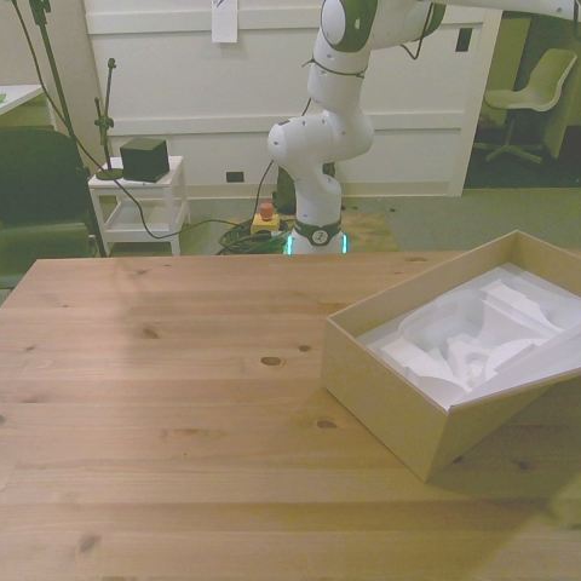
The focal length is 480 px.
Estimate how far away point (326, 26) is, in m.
0.779
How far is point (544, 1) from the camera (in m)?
0.610
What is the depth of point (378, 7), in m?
0.718
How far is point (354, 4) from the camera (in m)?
0.722
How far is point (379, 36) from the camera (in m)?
0.765
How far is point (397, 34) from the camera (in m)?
0.773
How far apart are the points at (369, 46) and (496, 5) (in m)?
0.204
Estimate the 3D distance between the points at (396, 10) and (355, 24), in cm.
6.9
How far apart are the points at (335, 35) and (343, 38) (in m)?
0.016
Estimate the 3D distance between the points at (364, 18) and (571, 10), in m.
0.272
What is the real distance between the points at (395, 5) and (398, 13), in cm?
1.9
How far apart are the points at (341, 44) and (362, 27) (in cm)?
4.3
